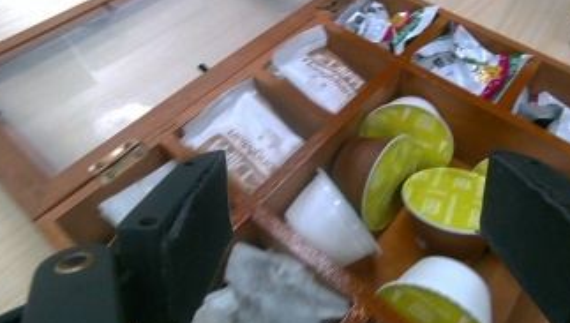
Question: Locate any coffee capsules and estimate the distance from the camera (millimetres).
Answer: (412, 184), 196 millimeters

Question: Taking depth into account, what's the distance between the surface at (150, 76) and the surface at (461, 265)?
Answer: Around 242 millimeters.

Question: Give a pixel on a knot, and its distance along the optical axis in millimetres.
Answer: There isn't a knot in this view.

